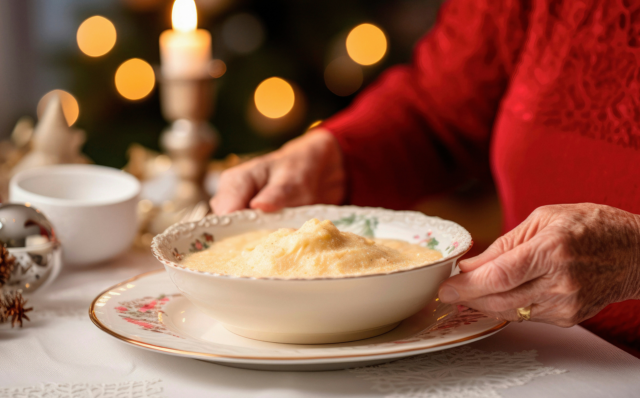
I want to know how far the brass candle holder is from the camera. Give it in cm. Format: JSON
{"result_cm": 86.7}
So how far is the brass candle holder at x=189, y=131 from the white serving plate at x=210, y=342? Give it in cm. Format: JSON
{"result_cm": 42.0}
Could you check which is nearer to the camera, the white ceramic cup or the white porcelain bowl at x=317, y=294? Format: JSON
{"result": "white porcelain bowl"}
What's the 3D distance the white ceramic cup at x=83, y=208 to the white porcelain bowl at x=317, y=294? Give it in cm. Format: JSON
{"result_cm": 27.9}
